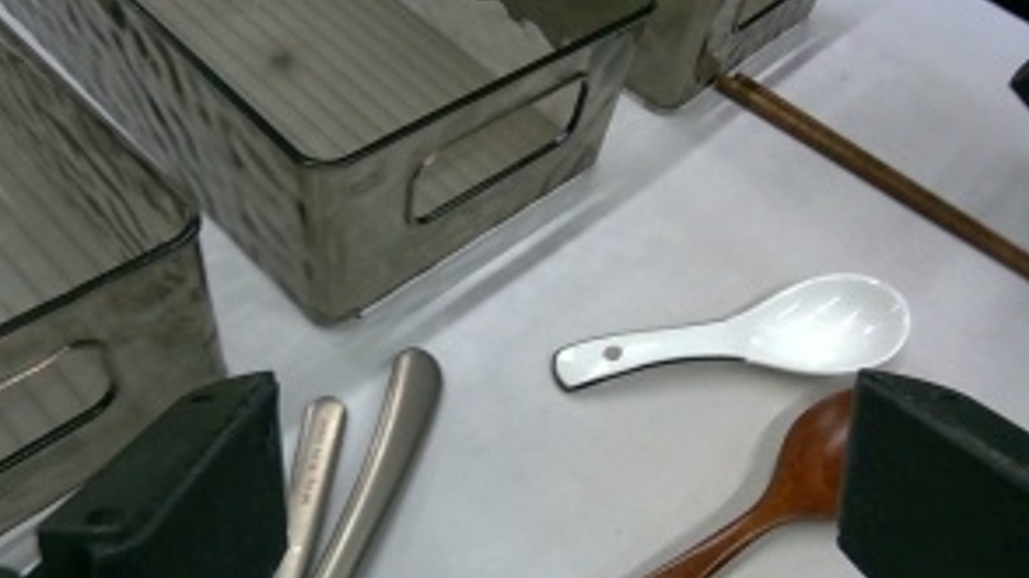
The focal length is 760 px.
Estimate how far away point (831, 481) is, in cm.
24.7
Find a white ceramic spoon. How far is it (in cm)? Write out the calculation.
Pixel: (831, 327)
Endpoints: (598, 336), (909, 320)
Apparent size = sqrt((909 - 598)^2 + (336 - 320)^2) = 311 px
Physical size: about 11.8 cm
Distance from the camera = focal length * physical size / apparent size = 760 * 11.8 / 311 = 28.8 cm
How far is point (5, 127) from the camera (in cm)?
28.0
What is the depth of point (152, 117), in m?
0.27
